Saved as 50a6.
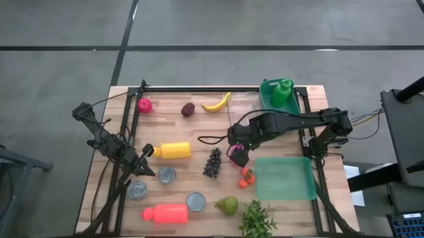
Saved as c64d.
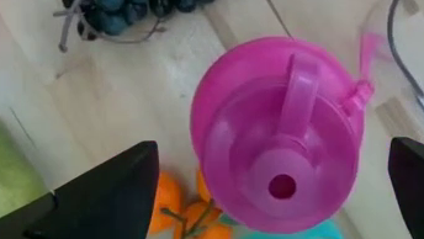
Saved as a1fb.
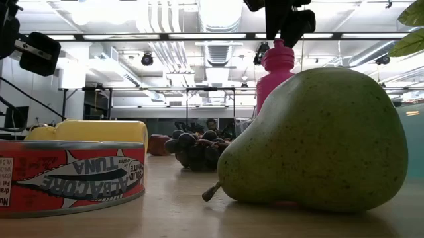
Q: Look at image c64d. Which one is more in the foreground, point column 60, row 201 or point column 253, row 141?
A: point column 60, row 201
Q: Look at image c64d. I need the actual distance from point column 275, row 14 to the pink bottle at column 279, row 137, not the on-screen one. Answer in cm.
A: 20 cm
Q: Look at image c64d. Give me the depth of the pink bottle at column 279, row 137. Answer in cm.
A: 11 cm
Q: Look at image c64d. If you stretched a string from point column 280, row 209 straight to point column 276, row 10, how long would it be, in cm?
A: 20 cm
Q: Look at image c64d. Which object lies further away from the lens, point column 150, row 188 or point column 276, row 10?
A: point column 276, row 10
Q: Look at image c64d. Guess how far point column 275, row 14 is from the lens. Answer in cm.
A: 28 cm
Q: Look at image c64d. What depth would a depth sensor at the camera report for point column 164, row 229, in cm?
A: 30 cm
